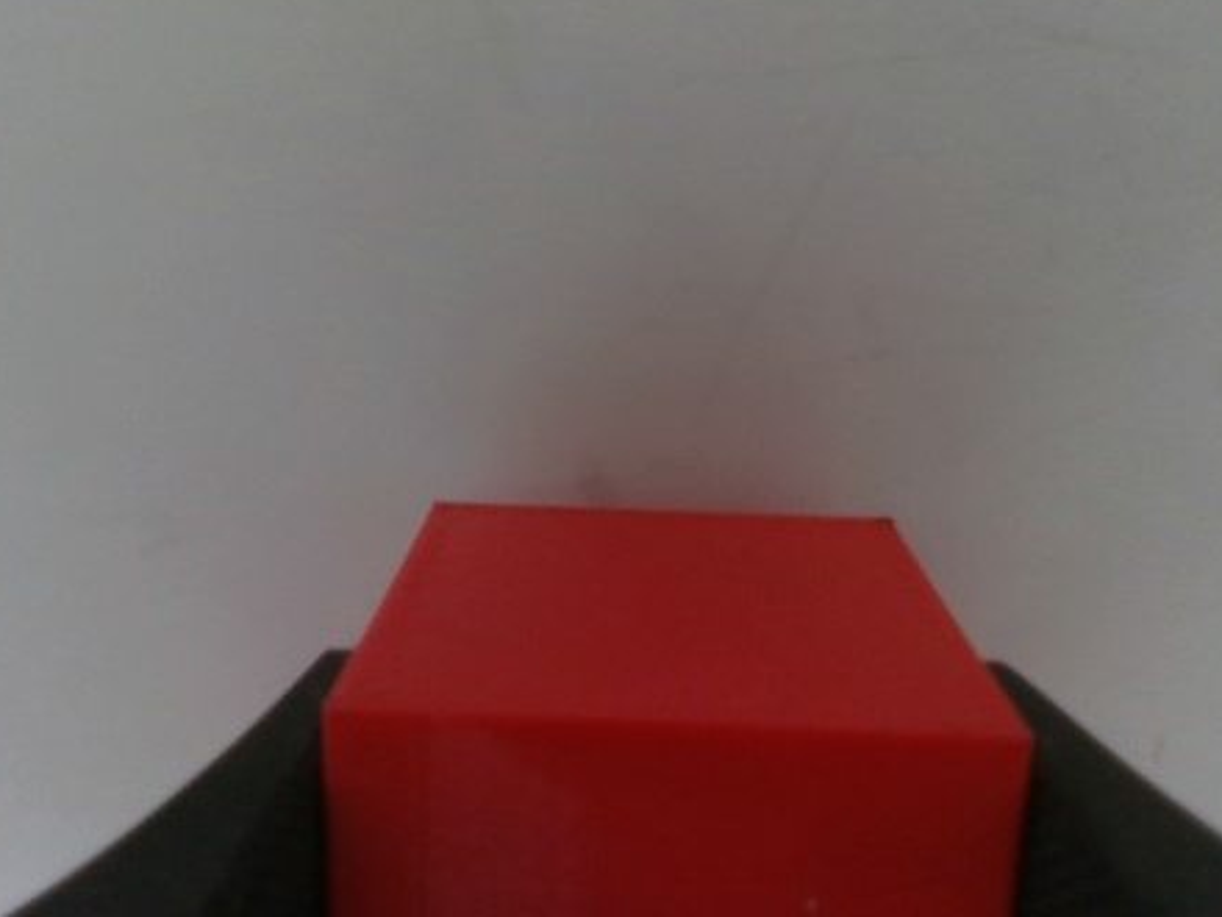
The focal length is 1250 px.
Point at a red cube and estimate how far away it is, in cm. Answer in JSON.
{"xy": [670, 721], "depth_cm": 9.4}
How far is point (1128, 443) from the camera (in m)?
0.15
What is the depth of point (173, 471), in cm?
15.8
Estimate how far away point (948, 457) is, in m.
0.15
